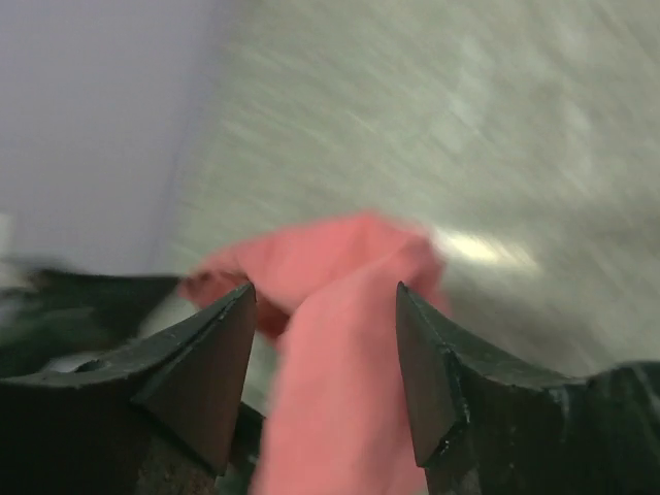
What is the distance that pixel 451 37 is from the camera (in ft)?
1.62

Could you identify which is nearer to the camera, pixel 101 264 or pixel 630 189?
pixel 630 189

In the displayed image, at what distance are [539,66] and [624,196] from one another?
0.17 meters

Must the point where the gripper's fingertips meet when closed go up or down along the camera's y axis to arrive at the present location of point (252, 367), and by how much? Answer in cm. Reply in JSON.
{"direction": "down", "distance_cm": 15.5}

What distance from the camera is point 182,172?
0.76 m

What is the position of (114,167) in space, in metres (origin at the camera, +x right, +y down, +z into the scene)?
(-0.371, -0.130, 0.670)

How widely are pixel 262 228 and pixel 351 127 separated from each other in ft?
0.64

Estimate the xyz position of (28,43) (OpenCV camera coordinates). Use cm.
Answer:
(-42.2, -27.5, 54.8)

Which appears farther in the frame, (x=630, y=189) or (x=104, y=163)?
(x=104, y=163)

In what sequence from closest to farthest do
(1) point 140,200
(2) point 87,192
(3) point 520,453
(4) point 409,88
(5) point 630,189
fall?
1. (3) point 520,453
2. (5) point 630,189
3. (4) point 409,88
4. (2) point 87,192
5. (1) point 140,200

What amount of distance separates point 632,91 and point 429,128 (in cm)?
20.2

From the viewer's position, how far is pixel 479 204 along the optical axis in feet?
1.46

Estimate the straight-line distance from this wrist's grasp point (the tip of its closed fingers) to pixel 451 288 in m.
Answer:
0.33

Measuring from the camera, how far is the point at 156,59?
2.256ft

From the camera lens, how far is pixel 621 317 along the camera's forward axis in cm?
36.3

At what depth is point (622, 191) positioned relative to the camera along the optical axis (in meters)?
0.38

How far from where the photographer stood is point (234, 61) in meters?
0.70

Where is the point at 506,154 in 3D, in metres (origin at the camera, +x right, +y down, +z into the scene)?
(0.183, -0.100, 0.439)

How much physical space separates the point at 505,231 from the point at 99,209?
2.038ft

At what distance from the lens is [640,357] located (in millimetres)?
352

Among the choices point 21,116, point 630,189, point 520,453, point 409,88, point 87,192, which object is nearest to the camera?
point 520,453

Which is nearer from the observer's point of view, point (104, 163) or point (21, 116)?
point (21, 116)

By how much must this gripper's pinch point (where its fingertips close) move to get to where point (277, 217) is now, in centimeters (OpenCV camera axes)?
(-8.3, -6.1, 44.7)

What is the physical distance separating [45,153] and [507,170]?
634 millimetres

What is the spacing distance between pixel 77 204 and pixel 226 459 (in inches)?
25.90

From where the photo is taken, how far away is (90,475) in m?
0.06

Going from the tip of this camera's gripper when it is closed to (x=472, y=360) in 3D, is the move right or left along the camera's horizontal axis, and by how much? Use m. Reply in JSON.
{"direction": "right", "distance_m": 0.032}
